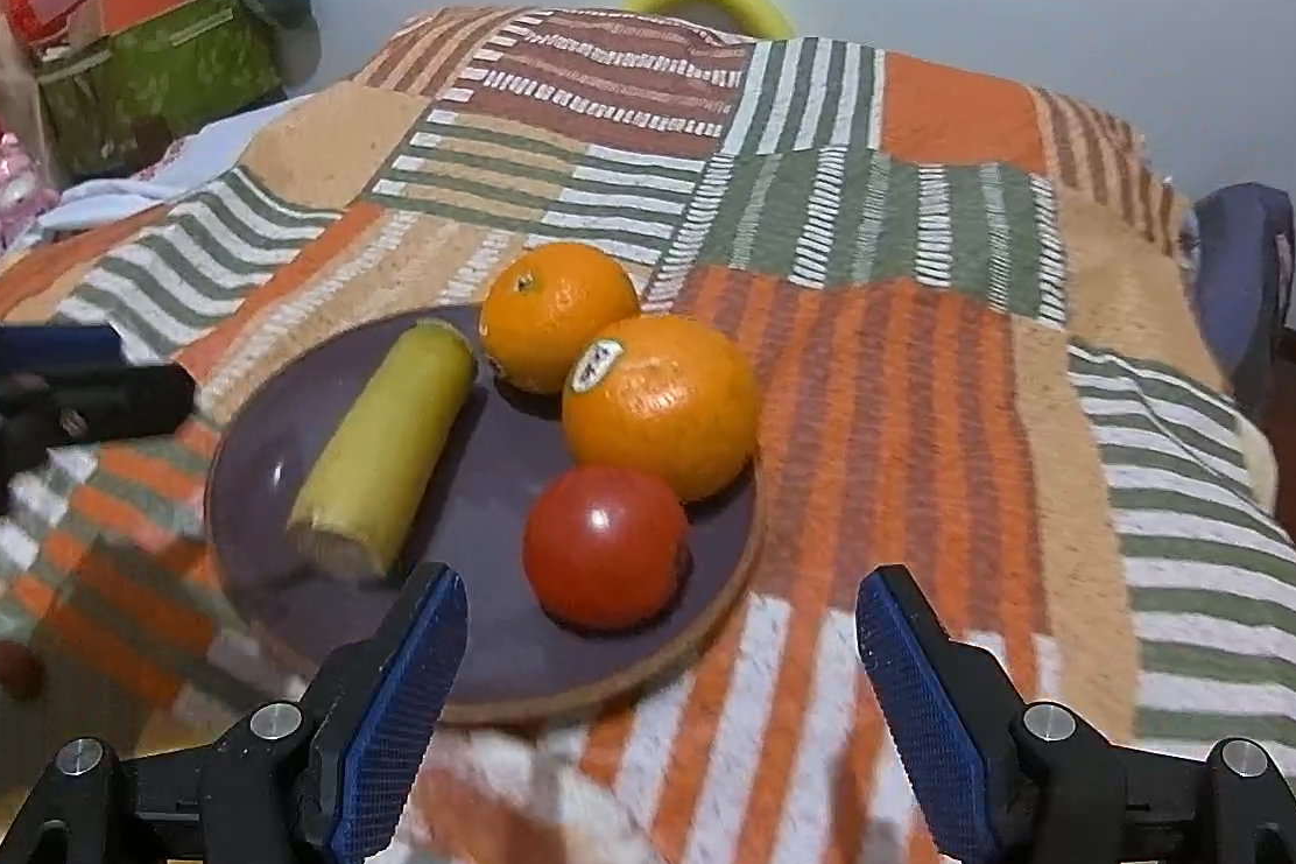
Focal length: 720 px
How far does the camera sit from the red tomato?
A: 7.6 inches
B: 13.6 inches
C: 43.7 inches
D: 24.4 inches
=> A
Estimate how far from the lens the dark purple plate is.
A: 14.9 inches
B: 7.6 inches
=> B
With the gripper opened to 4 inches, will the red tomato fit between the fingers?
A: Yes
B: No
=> A
